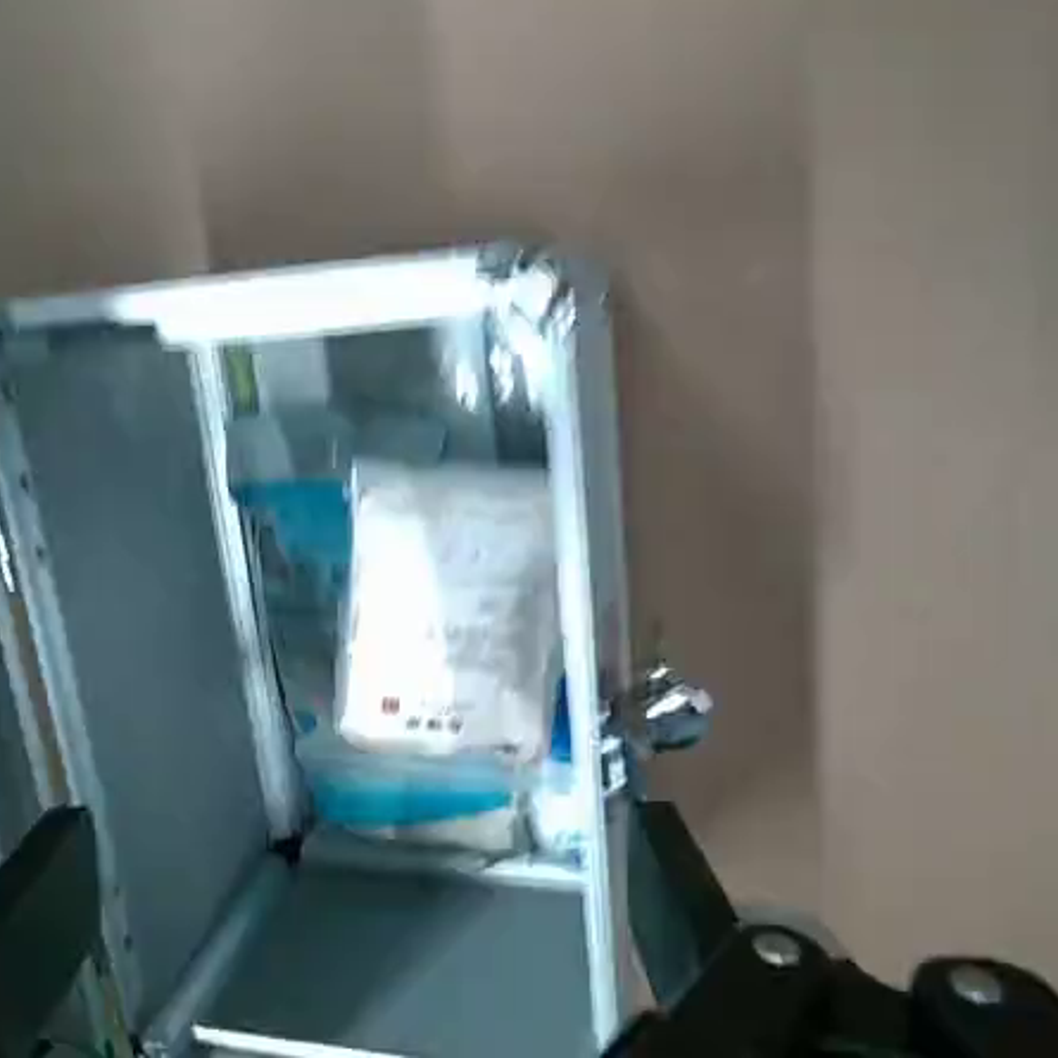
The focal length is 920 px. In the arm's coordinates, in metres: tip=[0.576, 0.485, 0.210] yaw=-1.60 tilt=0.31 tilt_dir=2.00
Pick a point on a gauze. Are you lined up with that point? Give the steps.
Gauze: pixel (448, 607)
Spot straight below the gripper: (521, 557)
Offset right in the picture ≈ -0.023 m
Offset up in the picture ≈ -0.017 m
Picture right, in the arm's axes = (cos(yaw), sin(yaw)) = (cos(-1.60), sin(-1.60)) = (-0.029, -1.000)
Picture up, in the arm's axes = (-sin(yaw), cos(yaw)) = (1.000, -0.029)
Move = offset right × picture right + offset up × picture up = -0.023 × (-0.029, -1.000) + (-0.017) × (1.000, -0.029) = (-0.016, 0.023) m
Target = tip + move = (0.576, 0.485) + (-0.016, 0.023) = (0.560, 0.508) m
Distance to move = √((-0.016)² + 0.023²) = 0.028 m
Lined up (within 0.02 m)? 0.028 ≥ 0.02, so no
